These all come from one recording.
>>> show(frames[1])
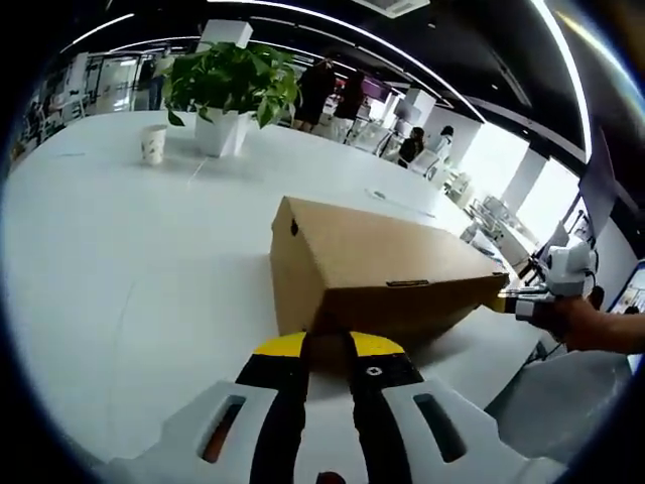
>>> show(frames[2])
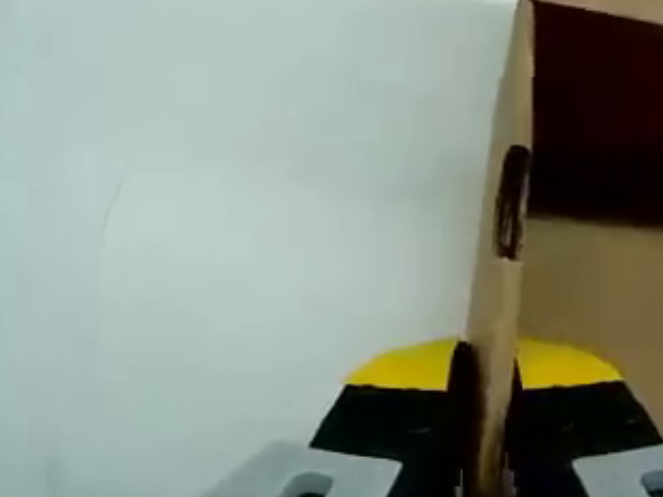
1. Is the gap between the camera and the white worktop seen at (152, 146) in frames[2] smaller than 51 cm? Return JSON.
{"estimate": true}
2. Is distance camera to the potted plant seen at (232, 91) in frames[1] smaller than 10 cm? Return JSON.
{"estimate": false}
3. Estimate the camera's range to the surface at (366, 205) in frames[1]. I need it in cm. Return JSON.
{"estimate_cm": 53.2}
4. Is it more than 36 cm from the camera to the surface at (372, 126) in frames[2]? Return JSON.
{"estimate": false}
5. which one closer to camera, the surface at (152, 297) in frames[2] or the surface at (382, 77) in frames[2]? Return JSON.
{"estimate": "surface at (152, 297) in frames[2]"}
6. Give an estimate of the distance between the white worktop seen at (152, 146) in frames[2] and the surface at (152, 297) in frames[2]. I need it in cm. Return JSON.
{"estimate_cm": 7.7}
